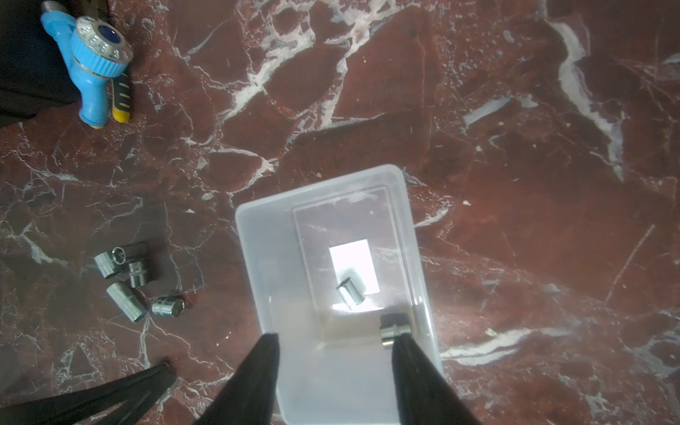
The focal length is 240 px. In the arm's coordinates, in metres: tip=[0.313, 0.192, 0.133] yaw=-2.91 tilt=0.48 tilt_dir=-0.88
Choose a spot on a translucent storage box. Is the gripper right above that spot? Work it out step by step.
Translucent storage box: at (258, 265)
Going straight down, the gripper lands at: (365, 265)
Error right in the picture ≈ -0.068 m
Error up in the picture ≈ 0.012 m
Picture right, in the arm's axes = (cos(yaw), sin(yaw)) = (cos(-2.91), sin(-2.91)) = (-0.973, -0.230)
Picture up, in the arm's axes = (-sin(yaw), cos(yaw)) = (0.230, -0.973)
Move = error right · picture right + error up · picture up = -0.068 · (-0.973, -0.230) + 0.012 · (0.230, -0.973) = (0.069, 0.004) m
New position = tip + move = (0.313, 0.192) + (0.069, 0.004) = (0.382, 0.196) m
Length of the move = √(0.069² + 0.004²) = 0.069 m
Lined up (within 0.02 m)? 0.069 ≥ 0.02, so no
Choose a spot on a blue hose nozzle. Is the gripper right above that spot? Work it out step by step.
Blue hose nozzle: at (99, 62)
Going straight down, the gripper lands at: (365, 265)
Error right in the picture ≈ -0.233 m
Error up in the picture ≈ 0.165 m
Picture right, in the arm's axes = (cos(yaw), sin(yaw)) = (cos(-2.91), sin(-2.91)) = (-0.973, -0.230)
Picture up, in the arm's axes = (-sin(yaw), cos(yaw)) = (0.230, -0.973)
Move = error right · picture right + error up · picture up = -0.233 · (-0.973, -0.230) + 0.165 · (0.230, -0.973) = (0.265, -0.107) m
New position = tip + move = (0.313, 0.192) + (0.265, -0.107) = (0.578, 0.085) m
Length of the move = √(0.265² + (-0.107)²) = 0.286 m
Lined up (within 0.02 m)? 0.286 ≥ 0.02, so no
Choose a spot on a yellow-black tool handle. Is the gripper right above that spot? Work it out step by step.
Yellow-black tool handle: at (121, 99)
Going straight down, the gripper lands at: (365, 265)
Error right in the picture ≈ -0.252 m
Error up in the picture ≈ 0.148 m
Picture right, in the arm's axes = (cos(yaw), sin(yaw)) = (cos(-2.91), sin(-2.91)) = (-0.973, -0.230)
Picture up, in the arm's axes = (-sin(yaw), cos(yaw)) = (0.230, -0.973)
Move = error right · picture right + error up · picture up = -0.252 · (-0.973, -0.230) + 0.148 · (0.230, -0.973) = (0.279, -0.086) m
New position = tip + move = (0.313, 0.192) + (0.279, -0.086) = (0.592, 0.106) m
Length of the move = √(0.279² + (-0.086)²) = 0.292 m
Lined up (within 0.02 m)? 0.292 ≥ 0.02, so no
